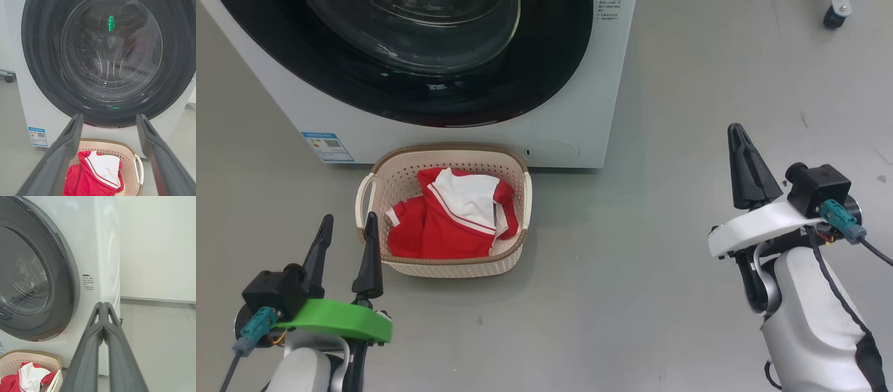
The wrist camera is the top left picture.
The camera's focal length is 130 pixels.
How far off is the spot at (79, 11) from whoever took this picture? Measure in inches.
The z-distance from the camera to the spot at (79, 11) is 13.2 inches.

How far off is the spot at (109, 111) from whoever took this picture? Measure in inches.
The z-distance from the camera to the spot at (109, 111) is 16.4 inches.

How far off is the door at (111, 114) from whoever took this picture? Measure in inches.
The z-distance from the camera to the door at (111, 114) is 16.4 inches.

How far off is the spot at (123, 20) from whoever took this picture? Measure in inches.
The z-distance from the camera to the spot at (123, 20) is 13.3 inches.

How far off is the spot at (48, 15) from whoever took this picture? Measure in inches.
The z-distance from the camera to the spot at (48, 15) is 12.6 inches.

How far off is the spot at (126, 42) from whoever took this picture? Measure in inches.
The z-distance from the camera to the spot at (126, 42) is 14.7 inches.

